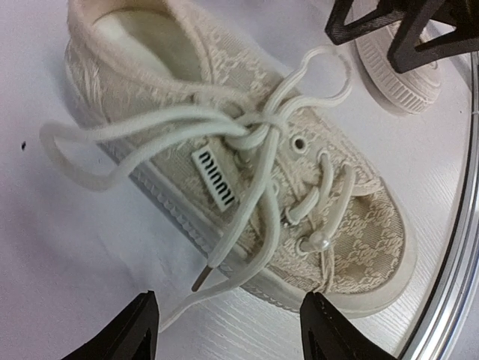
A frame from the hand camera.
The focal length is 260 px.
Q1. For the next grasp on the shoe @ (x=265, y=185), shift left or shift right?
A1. right

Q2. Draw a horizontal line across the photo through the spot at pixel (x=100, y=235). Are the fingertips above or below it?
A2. below

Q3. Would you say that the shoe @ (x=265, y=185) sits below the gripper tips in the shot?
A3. no

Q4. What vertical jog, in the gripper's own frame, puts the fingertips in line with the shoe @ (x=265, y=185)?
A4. up: 4.3 cm

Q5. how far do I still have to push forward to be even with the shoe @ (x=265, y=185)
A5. 2.1 cm

